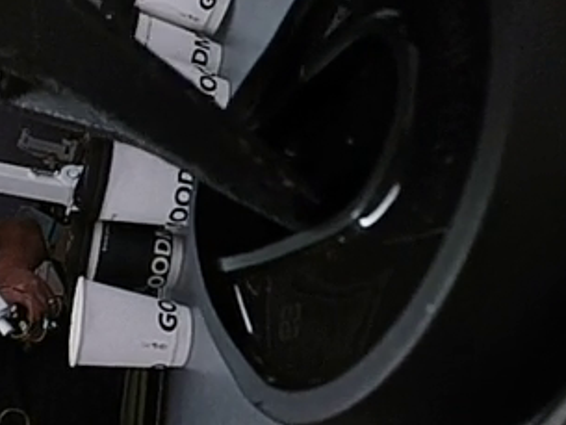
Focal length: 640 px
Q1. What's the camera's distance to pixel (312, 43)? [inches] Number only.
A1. 3.2

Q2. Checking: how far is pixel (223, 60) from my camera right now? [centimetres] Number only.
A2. 67.7

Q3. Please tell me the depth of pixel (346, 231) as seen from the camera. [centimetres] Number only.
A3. 6.9

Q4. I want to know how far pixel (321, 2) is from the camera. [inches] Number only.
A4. 3.1

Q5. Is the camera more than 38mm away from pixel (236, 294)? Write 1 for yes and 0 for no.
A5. 1

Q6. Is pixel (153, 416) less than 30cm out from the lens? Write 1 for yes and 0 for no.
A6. 0

